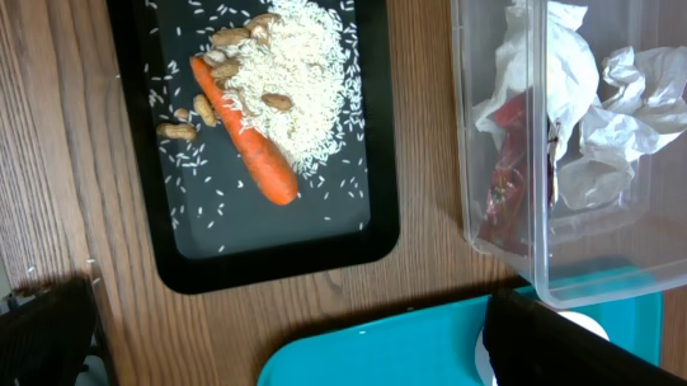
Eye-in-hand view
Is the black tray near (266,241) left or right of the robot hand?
Left
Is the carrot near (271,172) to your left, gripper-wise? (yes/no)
Yes
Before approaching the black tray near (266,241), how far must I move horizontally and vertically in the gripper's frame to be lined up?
0.8 in left; 5.6 in down
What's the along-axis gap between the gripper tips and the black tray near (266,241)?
8.2 in
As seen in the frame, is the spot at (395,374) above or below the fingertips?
Below
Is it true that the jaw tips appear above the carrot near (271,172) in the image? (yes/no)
No
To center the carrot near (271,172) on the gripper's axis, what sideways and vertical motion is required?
0.6 in left; 2.9 in down
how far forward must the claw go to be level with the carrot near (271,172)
8.0 in
